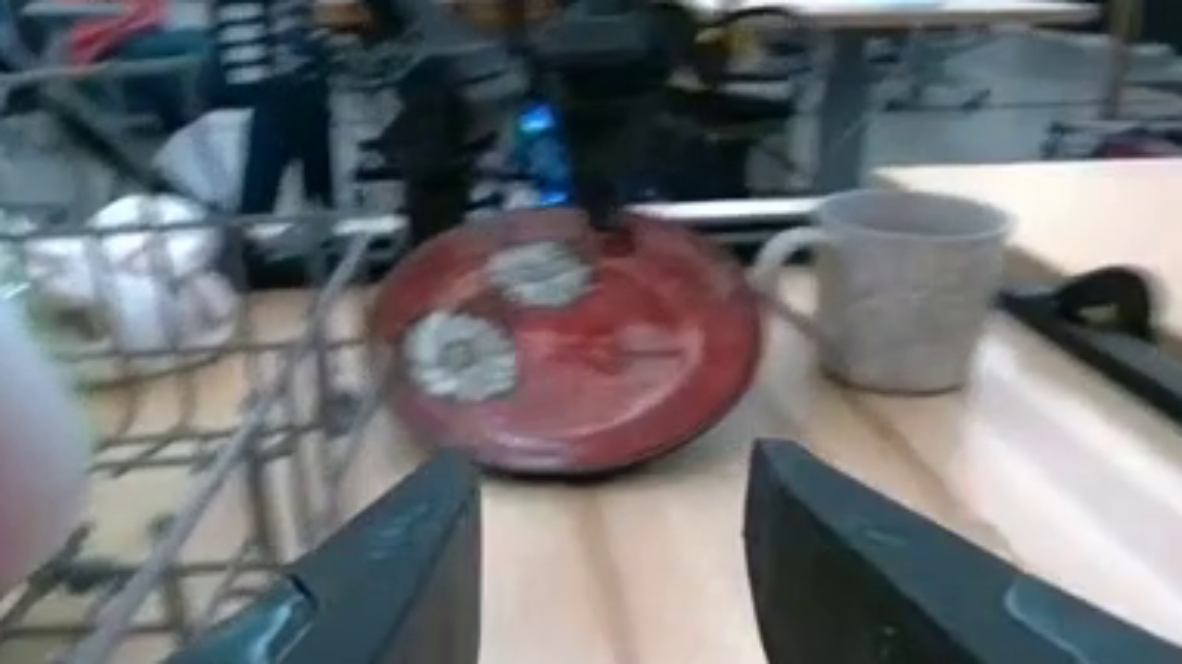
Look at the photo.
Checking: how far is the red plate from my camera right now? I need it in metres.
=> The camera is 0.535 m from the red plate.
Please work out how wide the red plate is. I need it in metres.
=> Probably around 0.197 m.
